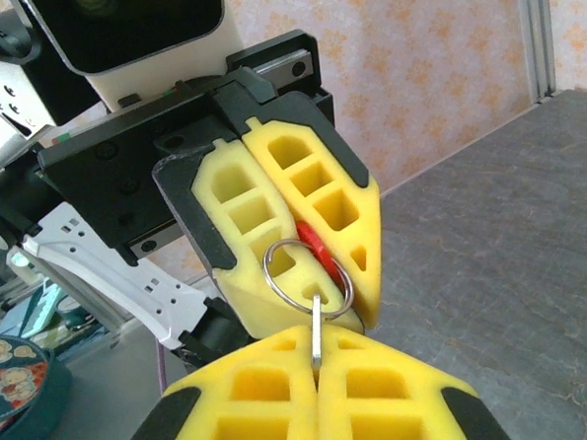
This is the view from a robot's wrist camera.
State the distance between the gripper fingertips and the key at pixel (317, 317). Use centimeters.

1.3 centimetres.

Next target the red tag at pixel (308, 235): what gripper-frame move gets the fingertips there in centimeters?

Left 0.3 centimetres; up 1.9 centimetres; forward 2.0 centimetres.

